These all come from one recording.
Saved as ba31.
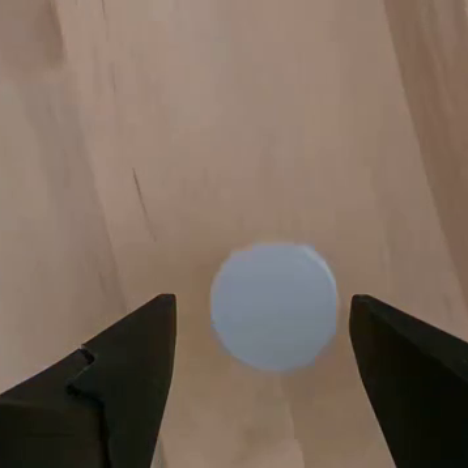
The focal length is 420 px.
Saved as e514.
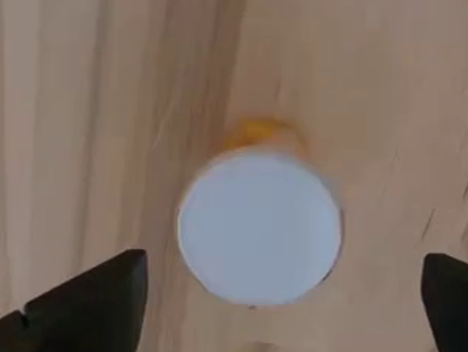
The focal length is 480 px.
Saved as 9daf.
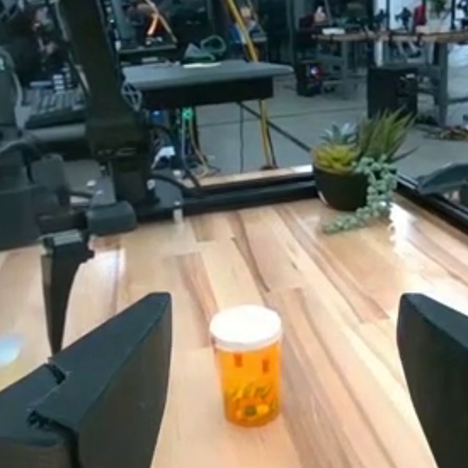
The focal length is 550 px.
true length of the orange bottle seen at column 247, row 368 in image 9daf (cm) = 7.7
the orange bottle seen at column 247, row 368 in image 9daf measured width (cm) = 4.1
